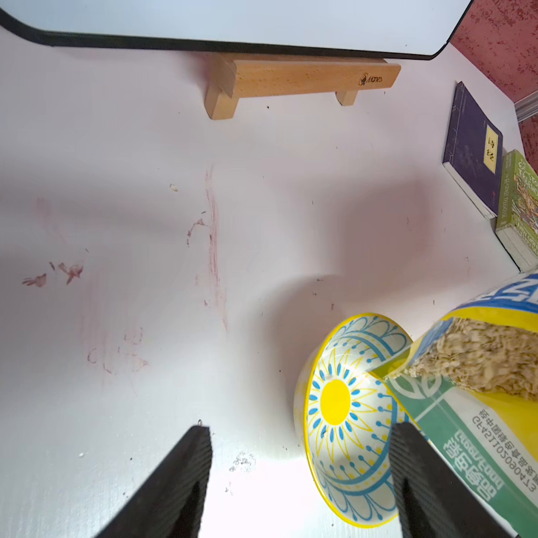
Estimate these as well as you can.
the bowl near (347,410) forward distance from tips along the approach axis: 4.1 inches.
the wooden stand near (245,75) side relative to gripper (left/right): Left.
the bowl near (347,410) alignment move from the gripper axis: Right: 1.5 inches / down: 4.6 inches.
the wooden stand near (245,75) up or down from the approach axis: Up.
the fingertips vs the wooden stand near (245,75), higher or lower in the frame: Lower.
